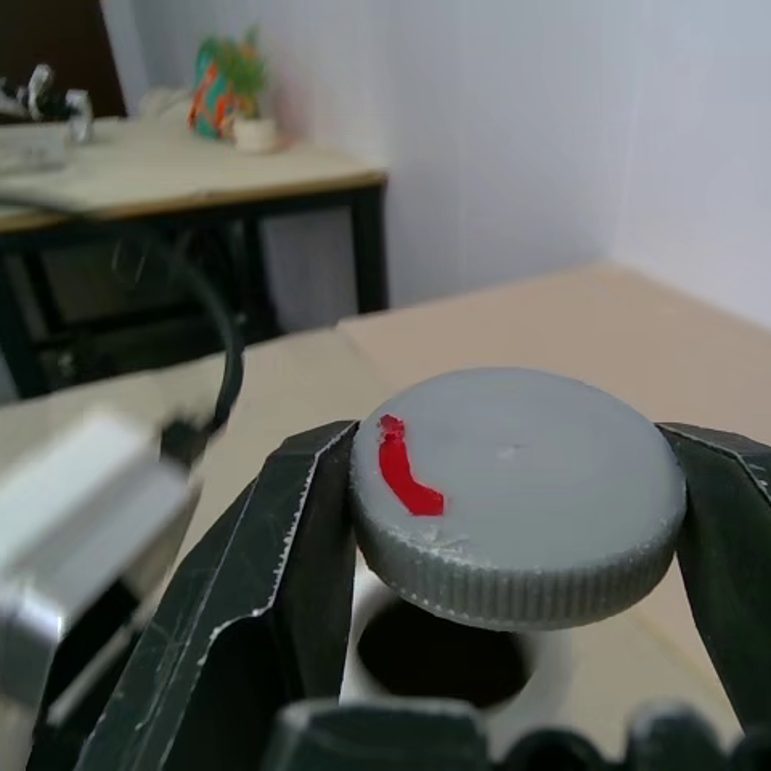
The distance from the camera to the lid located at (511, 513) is 8 cm.
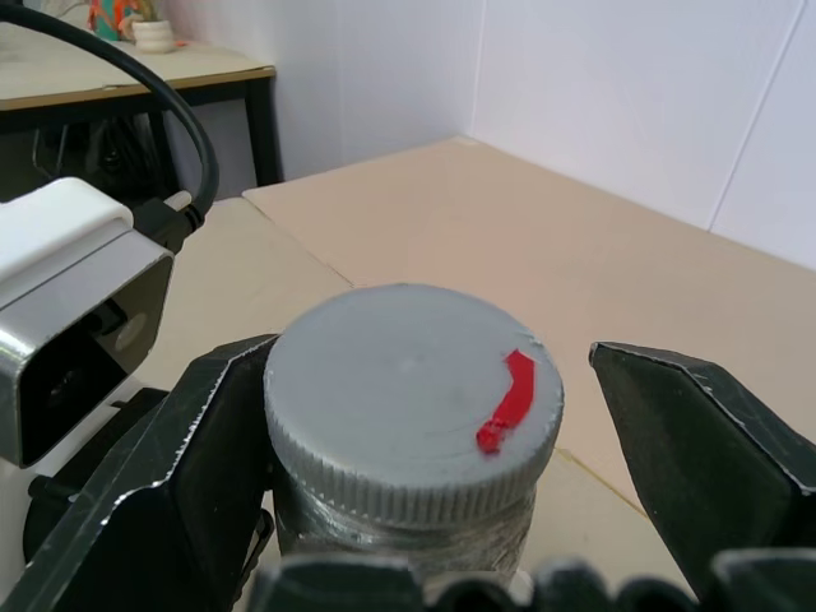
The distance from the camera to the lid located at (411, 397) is 7 cm.
